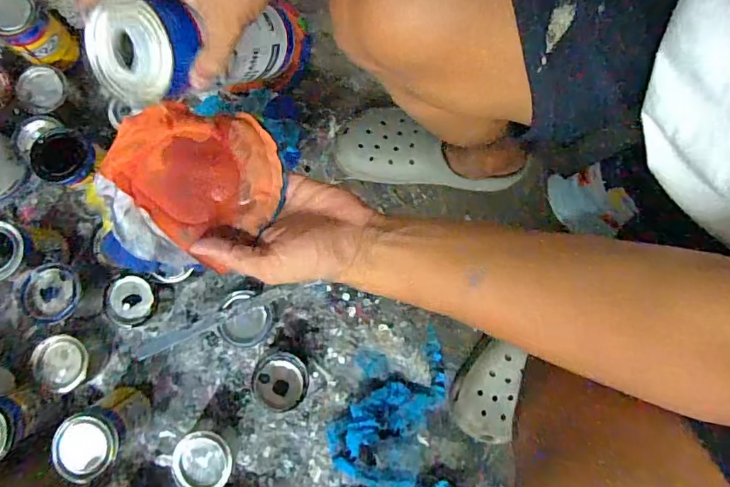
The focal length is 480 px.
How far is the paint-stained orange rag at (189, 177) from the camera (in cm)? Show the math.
Edge pixels: (94, 179), (286, 179)
Real span ≈ 16.0 cm
Span in the image = 286 - 94 = 192 px
Distance = focal length × real span / span in the image = 480 × 16.0 / 192 = 40.0 cm
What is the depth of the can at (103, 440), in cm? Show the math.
Edge pixels: (140, 389), (57, 473)
Real span ≈ 14.9 cm
Span in the image = √((140 - 57)² + (473 - 389)²) = 118 px
Distance = focal length × real span / span in the image = 480 × 14.9 / 118 = 60.6 cm
